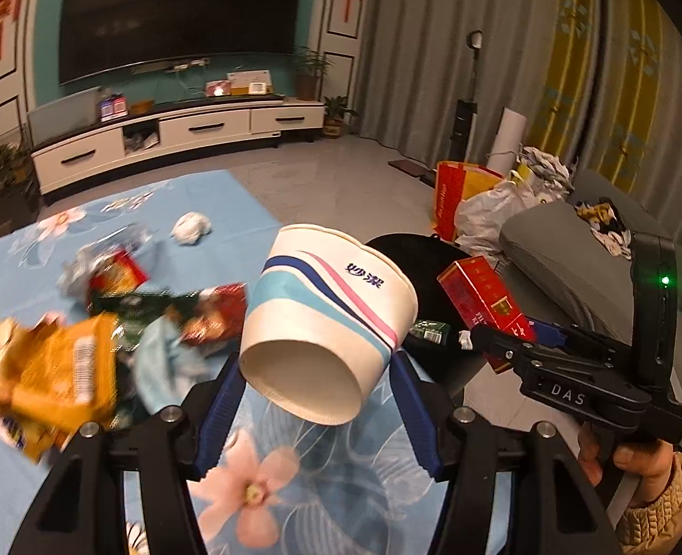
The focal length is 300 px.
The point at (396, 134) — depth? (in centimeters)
~230.0 cm
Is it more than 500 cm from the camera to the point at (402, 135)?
no
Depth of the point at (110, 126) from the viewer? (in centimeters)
~111.5 cm
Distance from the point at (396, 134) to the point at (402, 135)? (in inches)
~2.4 in
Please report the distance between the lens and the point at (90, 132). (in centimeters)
~104.1 cm
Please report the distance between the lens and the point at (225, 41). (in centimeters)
~139.7 cm
